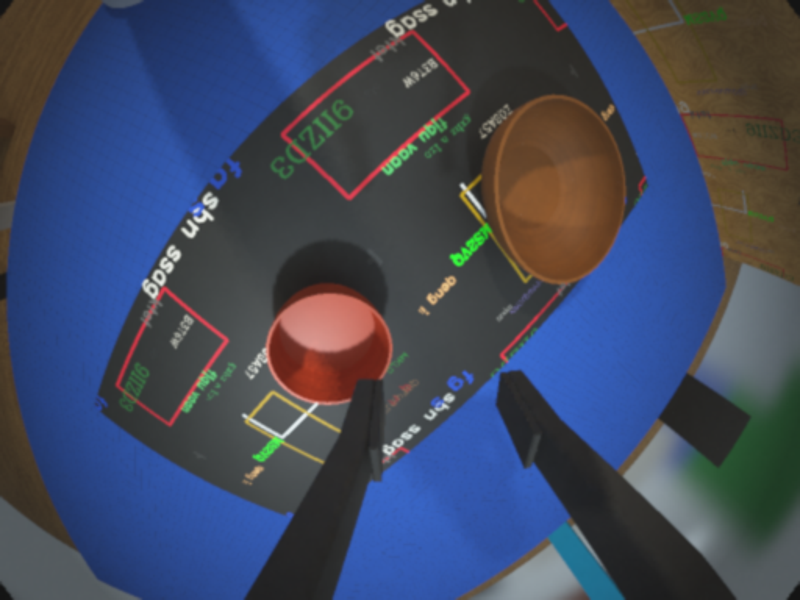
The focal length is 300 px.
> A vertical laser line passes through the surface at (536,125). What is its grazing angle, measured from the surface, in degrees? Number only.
44
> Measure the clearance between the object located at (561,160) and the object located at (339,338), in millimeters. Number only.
80
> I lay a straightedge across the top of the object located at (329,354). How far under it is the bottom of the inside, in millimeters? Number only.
30
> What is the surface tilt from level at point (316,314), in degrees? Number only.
0
